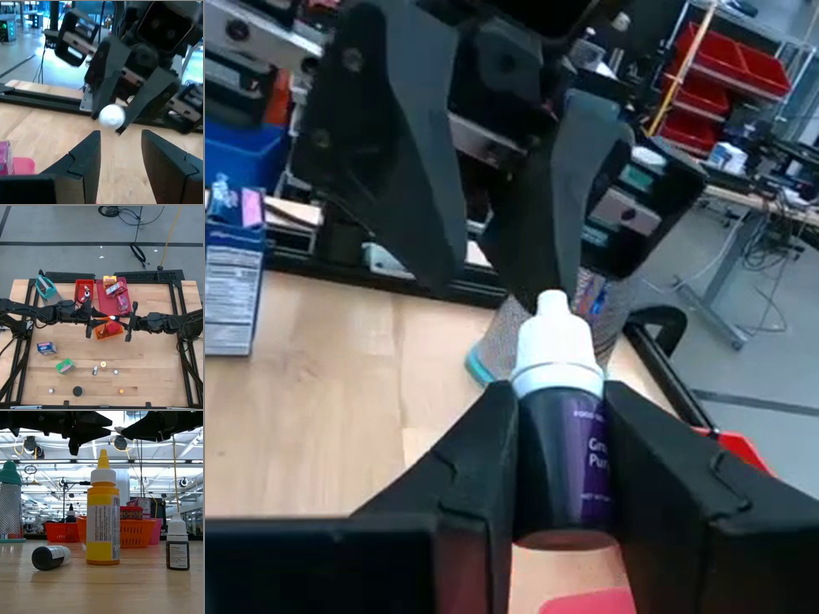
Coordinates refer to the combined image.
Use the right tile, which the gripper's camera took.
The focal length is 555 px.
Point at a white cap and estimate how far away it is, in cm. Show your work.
Location: (553, 338)
Edges: (515, 344), (590, 343)
Apparent size = sqrt((590 - 515)^2 + (344 - 343)^2) = 75 px
Actual size: about 1.5 cm
Distance = focal length * actual size / apparent size = 555 * 1.5 / 75 = 11.1 cm
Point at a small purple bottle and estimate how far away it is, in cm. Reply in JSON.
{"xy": [562, 460], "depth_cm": 9.4}
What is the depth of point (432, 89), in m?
0.15
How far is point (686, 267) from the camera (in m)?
3.65
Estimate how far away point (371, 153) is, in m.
0.16
